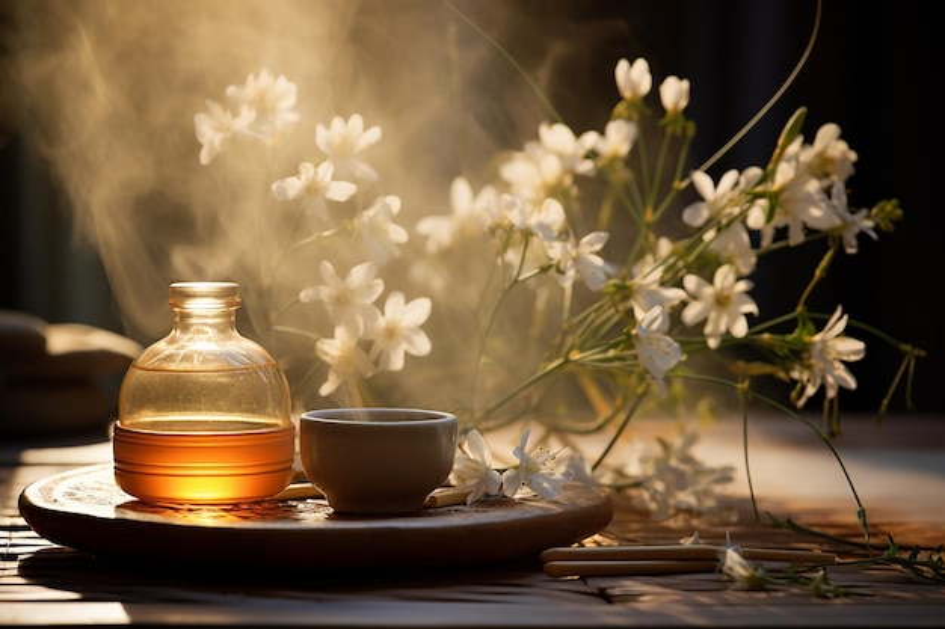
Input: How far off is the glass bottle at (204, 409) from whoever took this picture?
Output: approx. 95.1 centimetres
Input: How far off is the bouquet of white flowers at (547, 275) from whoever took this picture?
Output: approx. 115.5 centimetres
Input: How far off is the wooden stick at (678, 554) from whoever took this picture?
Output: approx. 93.5 centimetres
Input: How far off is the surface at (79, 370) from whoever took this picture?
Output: approx. 147.3 centimetres
